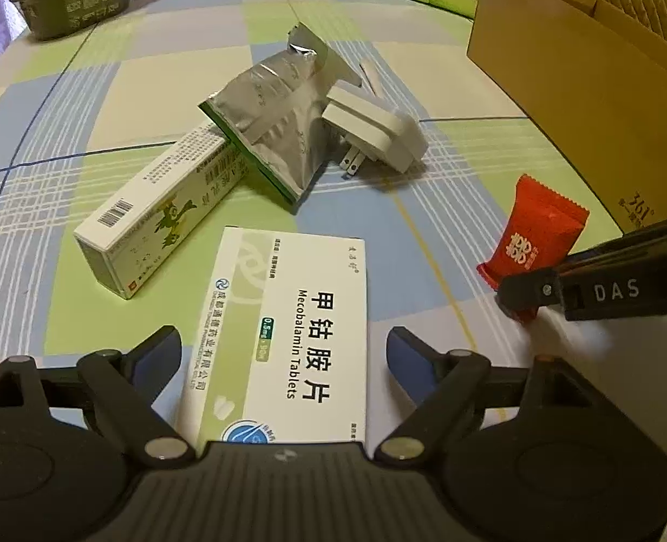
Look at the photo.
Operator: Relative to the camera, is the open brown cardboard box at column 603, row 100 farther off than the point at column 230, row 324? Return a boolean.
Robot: True
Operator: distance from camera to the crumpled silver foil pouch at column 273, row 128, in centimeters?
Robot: 23.2 cm
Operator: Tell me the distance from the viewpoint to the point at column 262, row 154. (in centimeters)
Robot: 22.8 cm
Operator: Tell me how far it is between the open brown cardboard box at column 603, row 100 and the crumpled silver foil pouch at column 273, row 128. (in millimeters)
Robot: 269 mm
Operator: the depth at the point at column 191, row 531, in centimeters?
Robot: 4.4 cm
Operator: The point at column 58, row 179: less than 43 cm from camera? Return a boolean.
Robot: True
